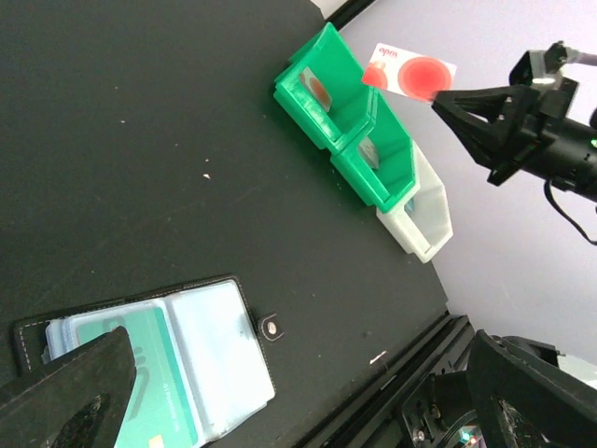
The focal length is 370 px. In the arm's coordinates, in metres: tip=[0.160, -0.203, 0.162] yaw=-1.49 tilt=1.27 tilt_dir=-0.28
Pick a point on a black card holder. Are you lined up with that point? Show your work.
Black card holder: at (28, 330)
Spot straight below the gripper: (64, 421)
Offset right in the image ~ -0.033 m
Offset up in the image ~ 0.037 m
Image right, in the arm's axes = (cos(yaw), sin(yaw)) = (cos(-1.49), sin(-1.49)) = (0.081, -0.997)
Image up, in the arm's axes = (-sin(yaw), cos(yaw)) = (0.997, 0.081)
Move = offset right * image right + offset up * image up = -0.033 * (0.081, -0.997) + 0.037 * (0.997, 0.081) = (0.034, 0.036) m
New position = tip + move = (0.160, -0.203) + (0.034, 0.036) = (0.194, -0.167) m
Distance to move = sqrt(0.034**2 + 0.036**2) = 0.050 m
Lined up (within 0.02 m)? 0.050 >= 0.02, so no
